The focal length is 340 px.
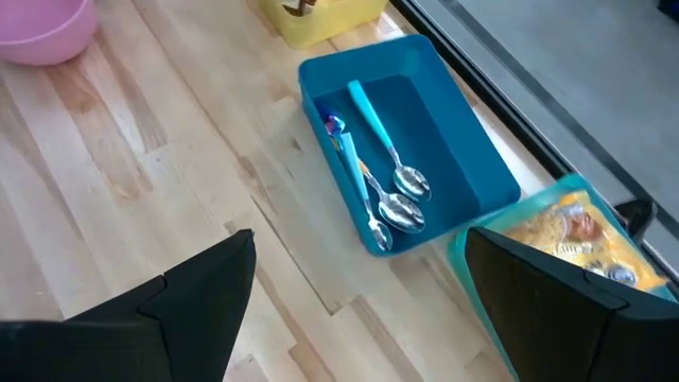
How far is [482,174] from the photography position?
0.435 m

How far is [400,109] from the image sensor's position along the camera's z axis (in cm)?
48.9

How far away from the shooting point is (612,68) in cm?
181.7

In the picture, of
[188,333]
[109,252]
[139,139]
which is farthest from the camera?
[139,139]

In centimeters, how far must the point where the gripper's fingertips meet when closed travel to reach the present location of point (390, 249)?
29.9

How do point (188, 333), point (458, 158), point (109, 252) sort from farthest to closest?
point (458, 158), point (109, 252), point (188, 333)

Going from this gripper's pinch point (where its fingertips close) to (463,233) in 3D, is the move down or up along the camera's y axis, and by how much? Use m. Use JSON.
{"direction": "down", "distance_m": 0.029}

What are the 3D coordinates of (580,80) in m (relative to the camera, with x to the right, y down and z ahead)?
(1.247, -0.560, 1.763)

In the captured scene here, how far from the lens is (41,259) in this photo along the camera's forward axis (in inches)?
14.24

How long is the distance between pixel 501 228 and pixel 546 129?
1.503 metres

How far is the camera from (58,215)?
0.380 m

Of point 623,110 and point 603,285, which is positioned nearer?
point 603,285

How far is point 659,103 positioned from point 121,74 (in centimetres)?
236.0

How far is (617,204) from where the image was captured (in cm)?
48.9

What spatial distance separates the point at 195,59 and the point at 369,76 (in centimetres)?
24.3

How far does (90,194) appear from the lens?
1.288 ft

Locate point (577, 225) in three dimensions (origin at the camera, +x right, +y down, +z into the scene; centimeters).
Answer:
(25.0, 3.8, 35.9)

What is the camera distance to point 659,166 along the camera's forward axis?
1.629 m

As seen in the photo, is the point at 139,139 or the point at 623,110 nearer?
the point at 139,139

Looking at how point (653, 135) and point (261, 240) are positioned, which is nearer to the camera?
point (261, 240)

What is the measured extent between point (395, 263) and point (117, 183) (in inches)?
13.33

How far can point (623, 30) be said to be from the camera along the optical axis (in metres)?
1.922

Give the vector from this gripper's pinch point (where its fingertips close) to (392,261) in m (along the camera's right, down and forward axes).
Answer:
(0.053, 0.067, 0.301)

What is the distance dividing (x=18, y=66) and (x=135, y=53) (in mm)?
138

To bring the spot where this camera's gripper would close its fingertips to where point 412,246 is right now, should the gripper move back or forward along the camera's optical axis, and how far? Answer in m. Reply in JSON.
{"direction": "forward", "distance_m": 0.275}

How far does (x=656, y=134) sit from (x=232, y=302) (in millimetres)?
2286

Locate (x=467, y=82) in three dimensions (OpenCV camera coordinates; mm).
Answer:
(195, -161, 521)
